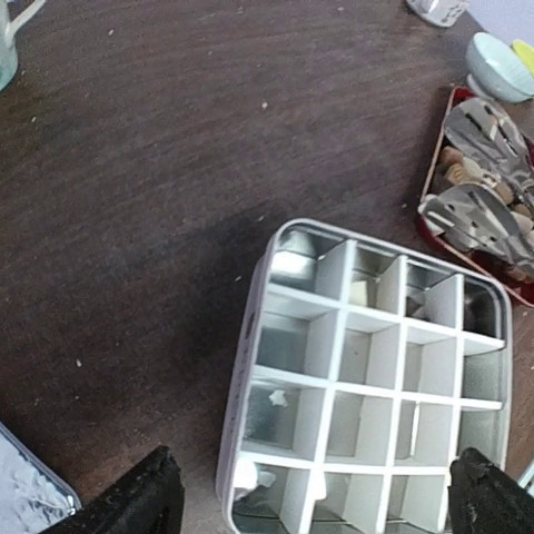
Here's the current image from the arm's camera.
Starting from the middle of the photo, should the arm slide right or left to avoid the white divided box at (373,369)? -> left
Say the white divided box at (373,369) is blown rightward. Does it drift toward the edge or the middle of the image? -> the edge
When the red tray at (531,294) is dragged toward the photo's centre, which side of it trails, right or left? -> right
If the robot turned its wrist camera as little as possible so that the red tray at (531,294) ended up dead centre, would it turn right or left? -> right
